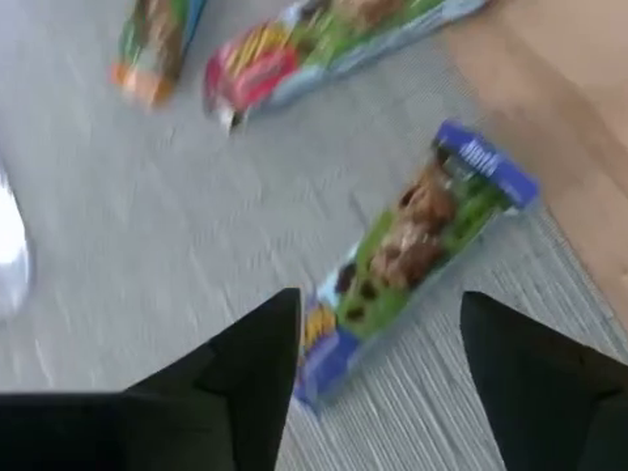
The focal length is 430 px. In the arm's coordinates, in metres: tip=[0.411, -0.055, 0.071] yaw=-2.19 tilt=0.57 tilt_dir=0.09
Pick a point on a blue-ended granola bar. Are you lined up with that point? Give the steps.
Blue-ended granola bar: pixel (412, 242)
Going straight down, the gripper lands at: (441, 297)
Error right in the image ~ -0.007 m
Error up in the image ~ 0.022 m
Image right, in the arm's axes = (cos(yaw), sin(yaw)) = (cos(-2.19), sin(-2.19)) = (-0.580, -0.814)
Image up, in the arm's axes = (-sin(yaw), cos(yaw)) = (0.814, -0.580)
Move = error right * image right + error up * image up = -0.007 * (-0.580, -0.814) + 0.022 * (0.814, -0.580) = (0.022, -0.007) m
New position = tip + move = (0.411, -0.055) + (0.022, -0.007) = (0.433, -0.062) m
Distance to move = sqrt(0.022**2 + (-0.007)**2) = 0.023 m
Lined up (within 0.02 m)? 0.023 >= 0.02, so no
